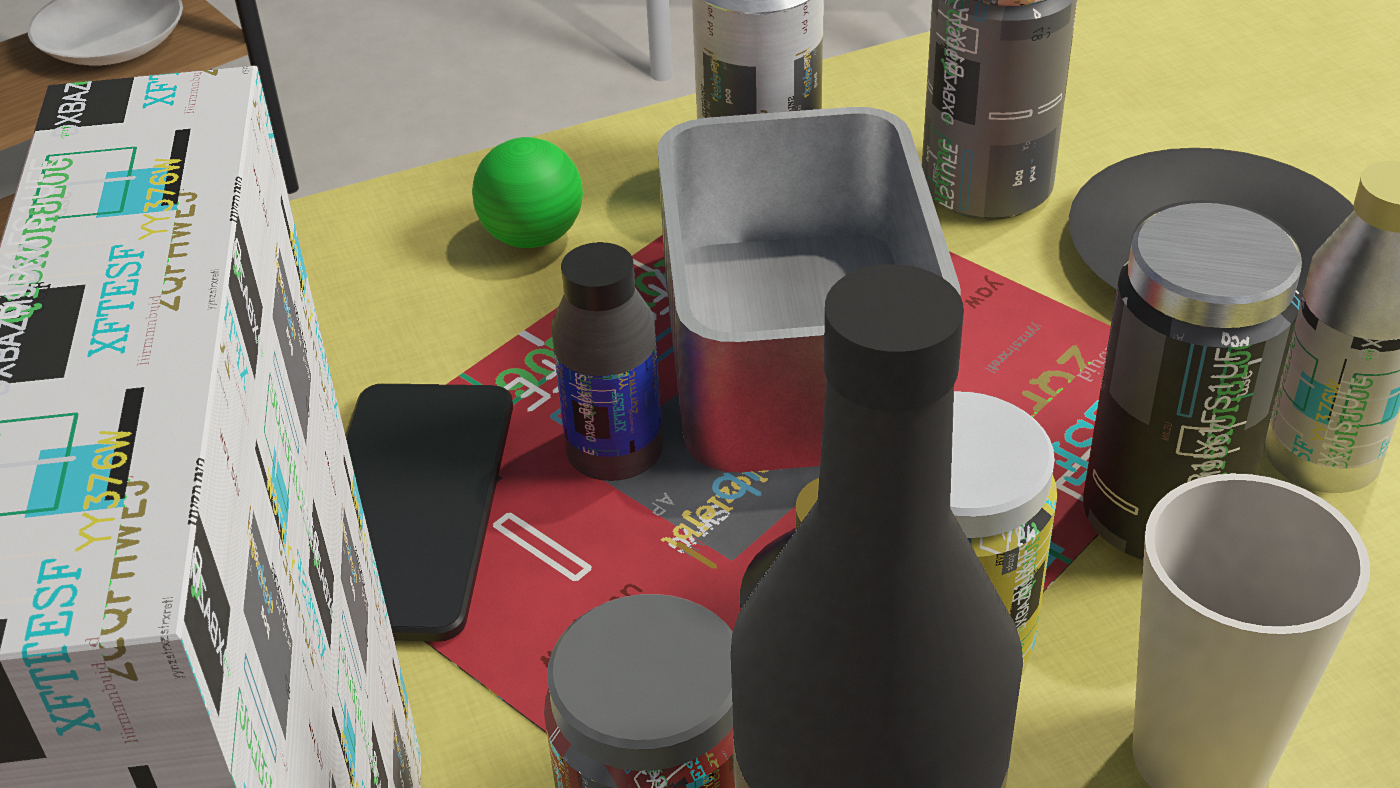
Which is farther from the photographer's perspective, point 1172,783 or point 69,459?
point 1172,783

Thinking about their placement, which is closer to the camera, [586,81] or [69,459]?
[69,459]

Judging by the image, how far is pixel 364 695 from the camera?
52.1cm

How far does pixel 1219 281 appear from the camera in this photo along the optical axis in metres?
0.620

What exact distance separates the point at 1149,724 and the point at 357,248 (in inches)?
19.09

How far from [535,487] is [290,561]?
1.105ft

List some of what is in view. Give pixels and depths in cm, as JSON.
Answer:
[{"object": "bin", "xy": [778, 265], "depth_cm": 86.5}, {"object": "bottle", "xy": [606, 365], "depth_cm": 71.3}]

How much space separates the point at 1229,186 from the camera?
0.895 meters

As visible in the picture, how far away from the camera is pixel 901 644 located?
0.407 m

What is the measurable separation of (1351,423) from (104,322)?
1.728 feet

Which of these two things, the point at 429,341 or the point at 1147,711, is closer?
the point at 1147,711

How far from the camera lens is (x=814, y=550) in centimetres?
41.1

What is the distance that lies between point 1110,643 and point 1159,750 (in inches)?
2.98

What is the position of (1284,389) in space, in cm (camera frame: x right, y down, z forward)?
(25.0, -0.2, 73.0)

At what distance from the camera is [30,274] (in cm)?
38.6

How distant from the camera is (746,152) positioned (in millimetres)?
844

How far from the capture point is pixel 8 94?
1818 mm

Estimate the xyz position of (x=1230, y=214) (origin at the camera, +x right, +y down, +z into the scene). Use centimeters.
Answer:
(20.2, -6.8, 65.0)
